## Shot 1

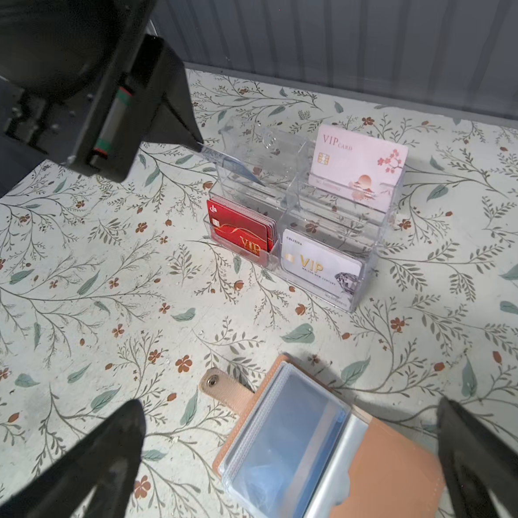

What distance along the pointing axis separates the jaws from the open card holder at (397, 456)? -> About 0.064 m, forward only.
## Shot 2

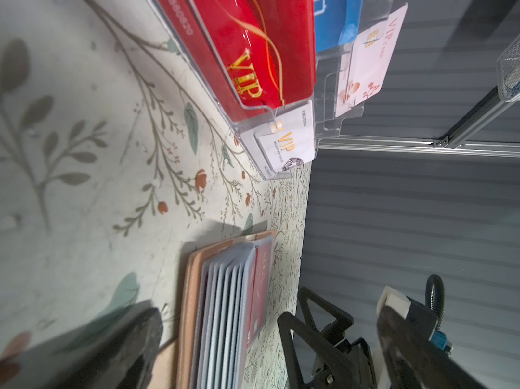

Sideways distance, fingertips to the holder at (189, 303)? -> It comes to 0.037 m to the left.
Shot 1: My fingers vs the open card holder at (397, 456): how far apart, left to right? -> Something like 0.077 m to the right.
